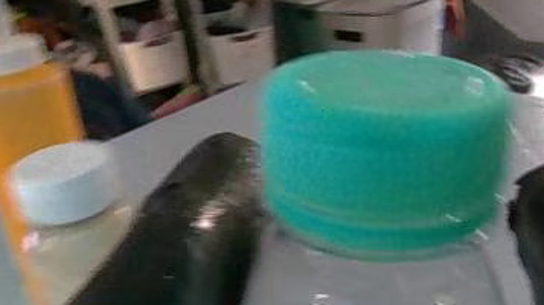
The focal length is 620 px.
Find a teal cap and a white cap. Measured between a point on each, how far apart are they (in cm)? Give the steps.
Teal cap: pixel (386, 141), depth ≈ 6.8 cm
White cap: pixel (64, 183), depth ≈ 22.9 cm
Gap in the image plane ≈ 10.6 cm
Depth gap = 22.9 - 6.8 = 16.1 cm
Distance = √(gap in the image plane² + depth gap²) = √(10.6² + 16.1²) = 19.3 cm
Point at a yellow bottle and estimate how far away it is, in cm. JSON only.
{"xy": [14, 98], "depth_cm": 30.8}
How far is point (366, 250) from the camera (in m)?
0.076
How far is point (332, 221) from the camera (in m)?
0.075
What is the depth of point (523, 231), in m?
0.092
